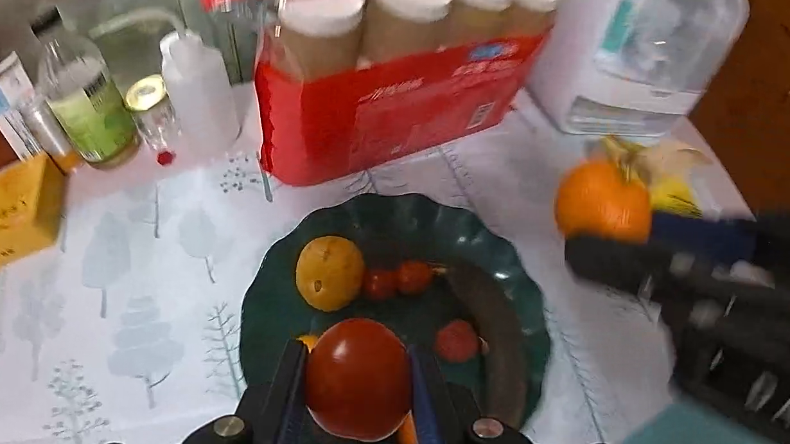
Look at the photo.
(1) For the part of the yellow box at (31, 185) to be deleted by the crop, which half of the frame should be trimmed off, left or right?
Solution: left
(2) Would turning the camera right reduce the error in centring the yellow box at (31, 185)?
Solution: no
